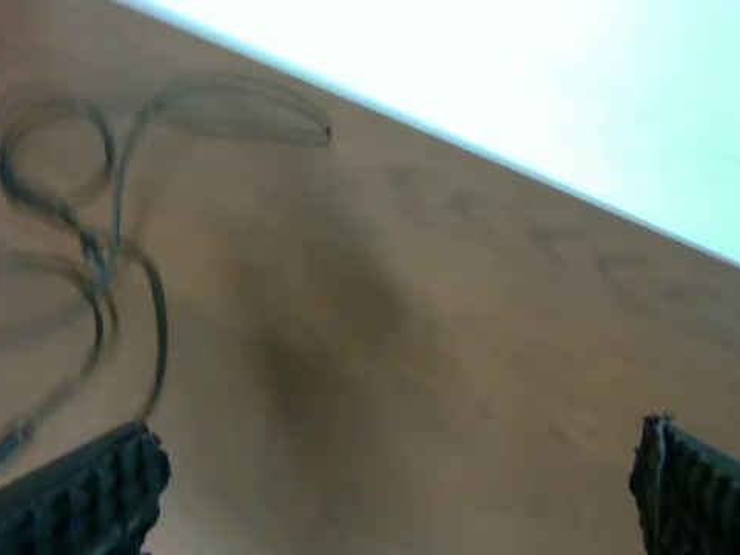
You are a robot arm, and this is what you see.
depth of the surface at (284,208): 0.54 m.
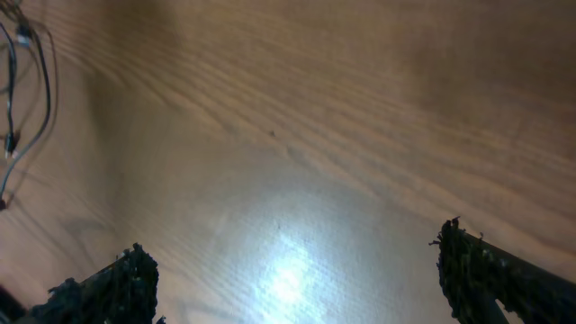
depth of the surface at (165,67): 0.36 m.
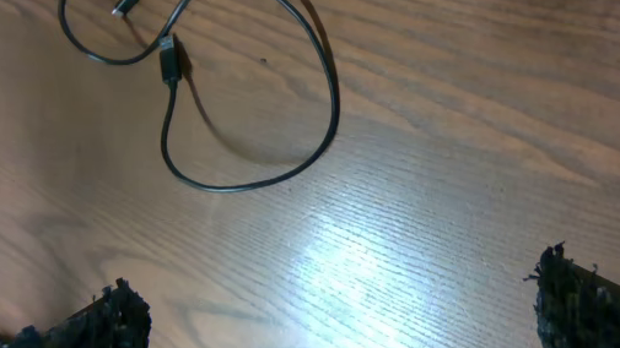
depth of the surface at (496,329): 0.26 m.
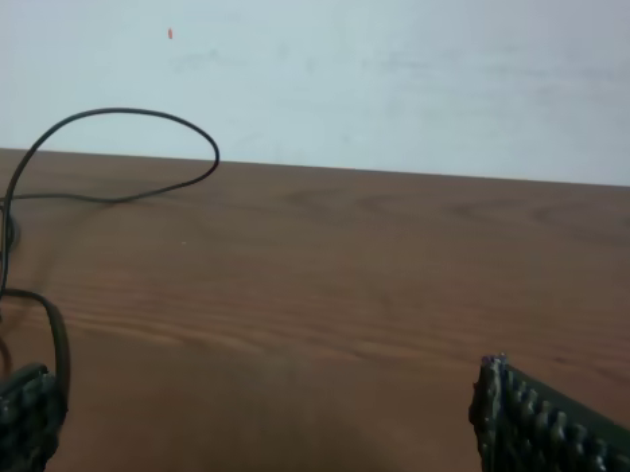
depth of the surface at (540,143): 0.60 m.
